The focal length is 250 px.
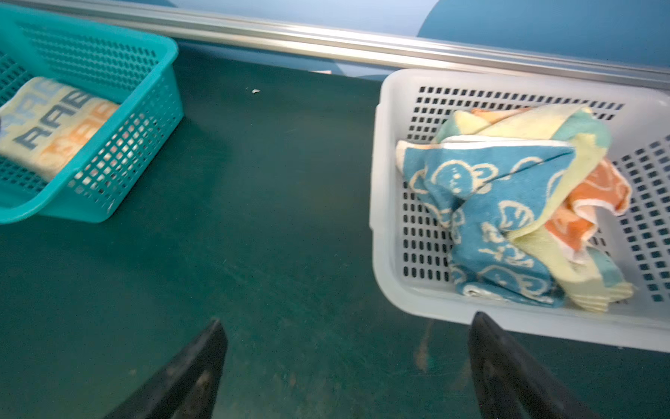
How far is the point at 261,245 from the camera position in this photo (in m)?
0.32

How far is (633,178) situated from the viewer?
31.0cm

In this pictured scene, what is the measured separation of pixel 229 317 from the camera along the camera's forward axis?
0.961 feet

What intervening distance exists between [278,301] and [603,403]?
0.34 meters

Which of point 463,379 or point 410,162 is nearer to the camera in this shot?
point 463,379

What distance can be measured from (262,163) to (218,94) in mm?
168

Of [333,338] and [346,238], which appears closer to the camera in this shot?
[333,338]

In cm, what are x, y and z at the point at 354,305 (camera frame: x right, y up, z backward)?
(2.3, -10.1, -29.7)

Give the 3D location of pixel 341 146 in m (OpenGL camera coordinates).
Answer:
(0.010, 0.092, -0.383)

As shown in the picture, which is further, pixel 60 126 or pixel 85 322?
pixel 60 126

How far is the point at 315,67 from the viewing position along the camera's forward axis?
1.464 ft

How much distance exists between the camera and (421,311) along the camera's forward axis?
201mm

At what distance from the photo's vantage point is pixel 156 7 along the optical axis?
40.0cm

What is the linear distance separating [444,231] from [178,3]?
0.55 meters

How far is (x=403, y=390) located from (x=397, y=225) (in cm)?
16.4

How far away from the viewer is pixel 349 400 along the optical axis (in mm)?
264

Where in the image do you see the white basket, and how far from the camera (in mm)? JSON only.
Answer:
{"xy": [380, 175], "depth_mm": 245}

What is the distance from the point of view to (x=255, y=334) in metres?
0.29
